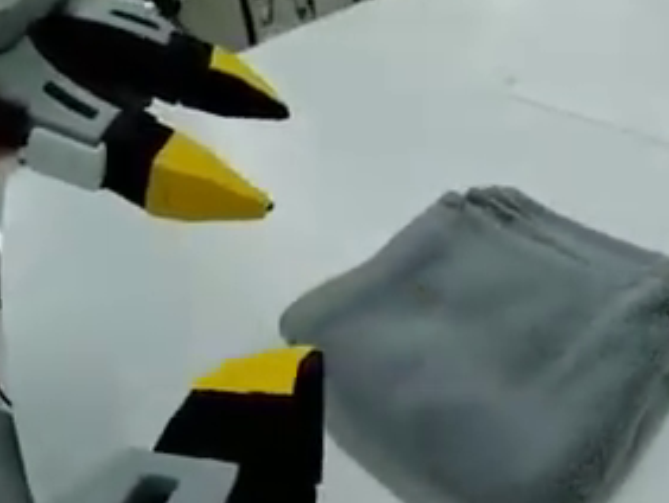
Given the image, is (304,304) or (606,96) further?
(606,96)

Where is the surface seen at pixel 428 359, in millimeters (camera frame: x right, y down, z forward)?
(43, 54, 244)

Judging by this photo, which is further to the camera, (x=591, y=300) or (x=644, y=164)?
(x=644, y=164)

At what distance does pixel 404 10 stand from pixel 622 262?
2.291 ft

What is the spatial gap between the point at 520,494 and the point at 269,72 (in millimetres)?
660

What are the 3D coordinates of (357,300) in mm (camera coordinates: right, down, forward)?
(12, 27, 284)

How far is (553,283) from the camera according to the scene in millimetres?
251

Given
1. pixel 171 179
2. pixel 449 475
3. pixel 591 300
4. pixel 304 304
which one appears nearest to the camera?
pixel 171 179

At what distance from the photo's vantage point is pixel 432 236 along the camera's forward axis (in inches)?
11.97

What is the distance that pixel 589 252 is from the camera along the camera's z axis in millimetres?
261

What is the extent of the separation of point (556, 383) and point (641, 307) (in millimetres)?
55

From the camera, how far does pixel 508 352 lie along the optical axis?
23.0 centimetres

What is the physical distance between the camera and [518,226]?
0.954ft

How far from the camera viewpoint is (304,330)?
0.28 metres

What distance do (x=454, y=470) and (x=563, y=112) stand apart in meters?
0.37

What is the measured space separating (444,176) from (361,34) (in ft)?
1.44

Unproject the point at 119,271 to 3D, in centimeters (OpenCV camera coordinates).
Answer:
(-20.1, 2.8, 43.5)

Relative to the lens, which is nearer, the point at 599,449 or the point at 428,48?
the point at 599,449

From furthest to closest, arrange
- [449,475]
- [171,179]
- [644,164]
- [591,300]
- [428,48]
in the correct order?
[428,48] > [644,164] > [591,300] > [449,475] > [171,179]

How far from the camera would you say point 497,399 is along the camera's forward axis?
0.696ft

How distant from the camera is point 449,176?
0.41 meters

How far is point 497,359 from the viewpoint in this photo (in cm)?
22.9

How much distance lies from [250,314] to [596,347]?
232 millimetres
